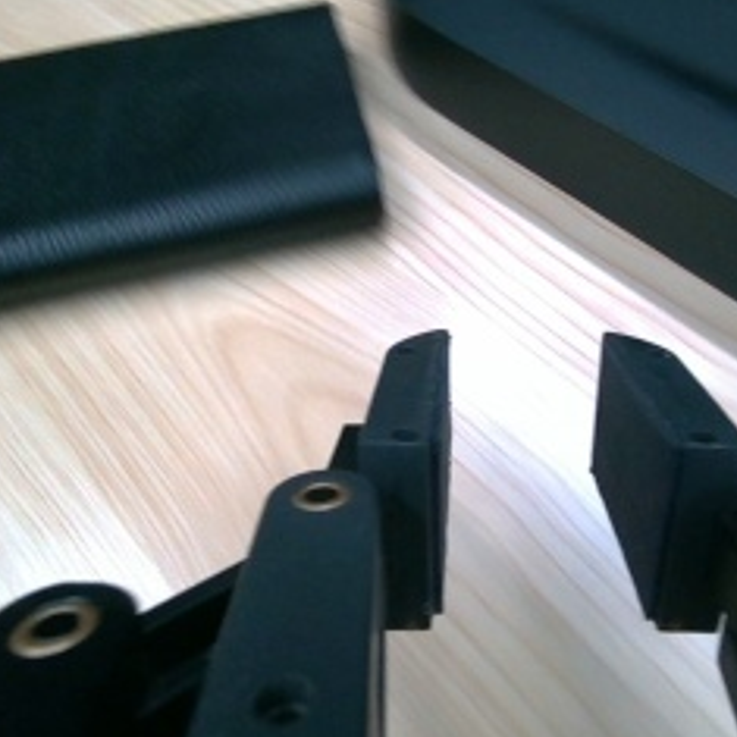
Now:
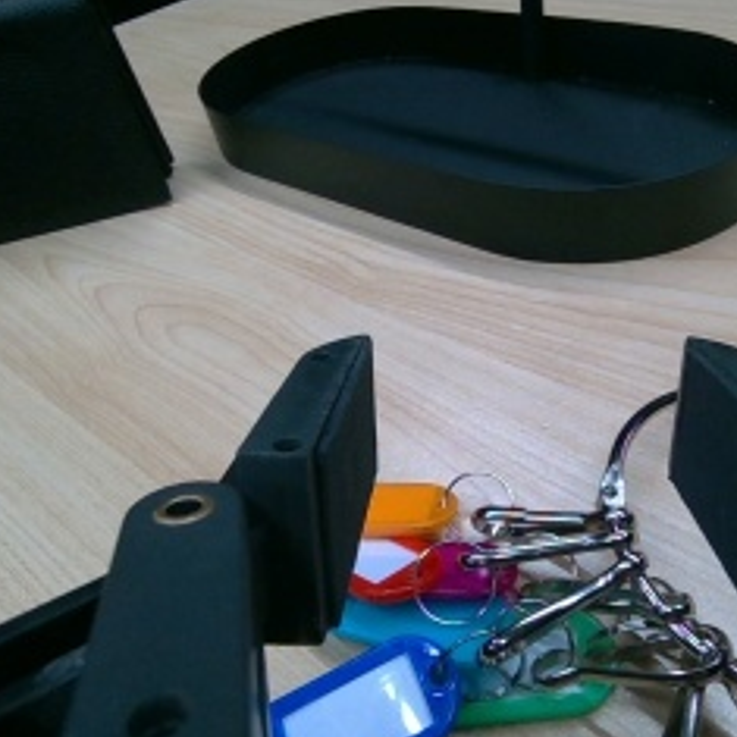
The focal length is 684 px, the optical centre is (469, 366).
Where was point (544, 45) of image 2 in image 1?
out of view
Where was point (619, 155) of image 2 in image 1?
out of view
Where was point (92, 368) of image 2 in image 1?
[234, 522]
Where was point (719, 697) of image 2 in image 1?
out of view
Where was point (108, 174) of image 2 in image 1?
[231, 104]
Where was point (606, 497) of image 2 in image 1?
out of view
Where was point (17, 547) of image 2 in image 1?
out of view
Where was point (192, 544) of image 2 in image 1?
on the gripper
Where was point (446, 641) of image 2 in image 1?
out of view
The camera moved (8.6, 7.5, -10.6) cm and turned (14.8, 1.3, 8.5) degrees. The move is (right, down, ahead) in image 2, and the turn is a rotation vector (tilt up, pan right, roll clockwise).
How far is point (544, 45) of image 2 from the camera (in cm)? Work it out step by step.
In image 1: out of view, so can't triangulate
Estimated depth ≈ 35.7 cm
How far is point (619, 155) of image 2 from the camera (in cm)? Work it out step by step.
In image 1: out of view, so can't triangulate
Estimated depth ≈ 29.7 cm
